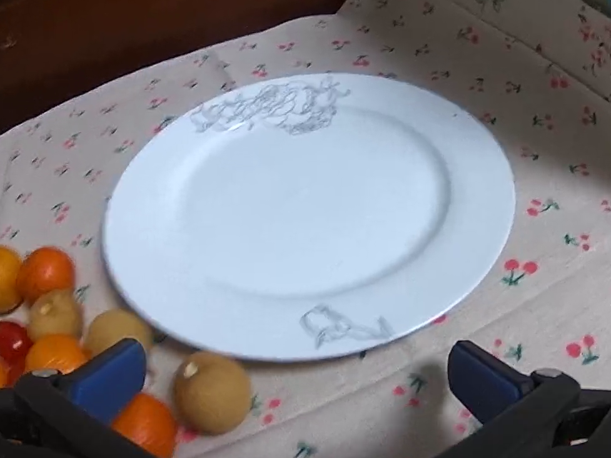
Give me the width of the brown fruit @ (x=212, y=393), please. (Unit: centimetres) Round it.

My estimate is 3 centimetres.

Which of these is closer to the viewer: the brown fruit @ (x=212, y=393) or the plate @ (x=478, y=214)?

The brown fruit, it seems.

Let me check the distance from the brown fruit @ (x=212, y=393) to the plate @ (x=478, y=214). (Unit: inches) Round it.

Around 5 inches.

